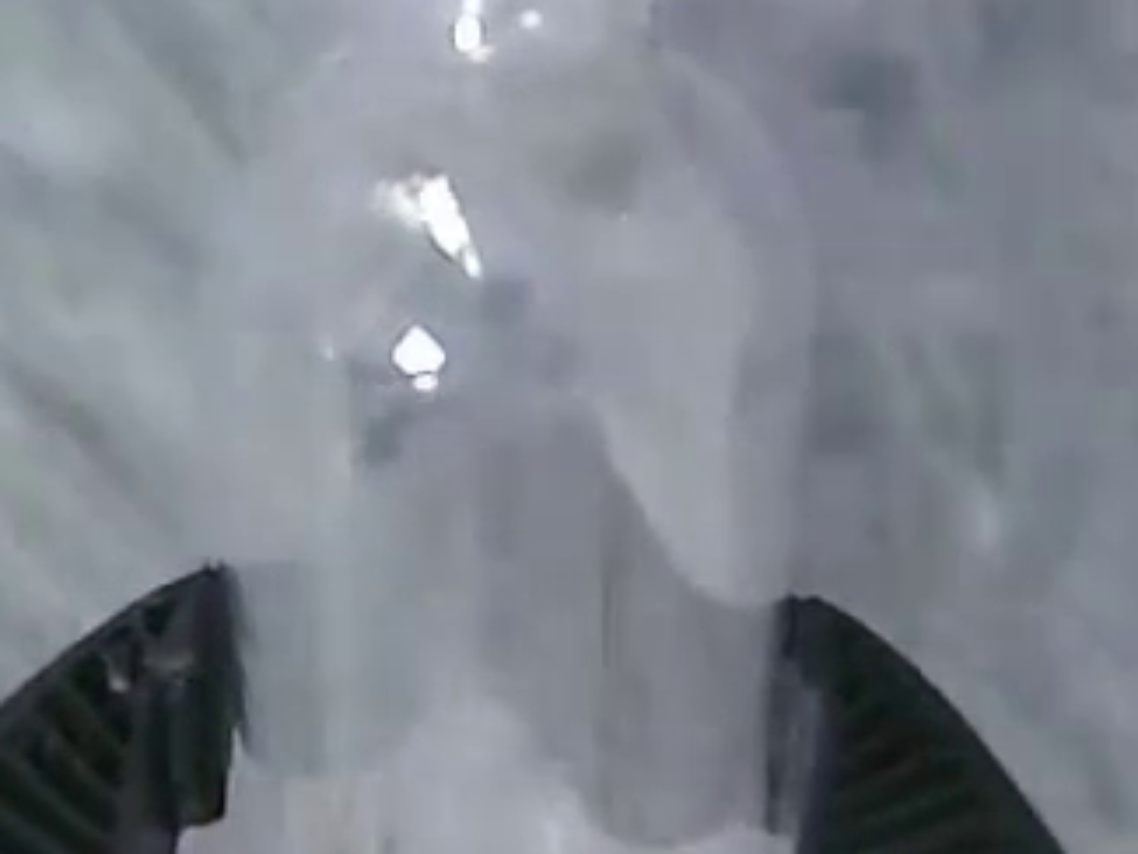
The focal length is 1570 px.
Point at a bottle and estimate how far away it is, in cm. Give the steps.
Position in the image: (505, 302)
Edge pixels: (204, 507), (793, 507)
Apparent size = 793 - 204 = 589 px
Actual size: about 4.8 cm
Distance = focal length * actual size / apparent size = 1570 * 4.8 / 589 = 12.8 cm
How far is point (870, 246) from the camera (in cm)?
12.7
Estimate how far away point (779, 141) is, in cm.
12.3
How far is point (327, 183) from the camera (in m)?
0.12
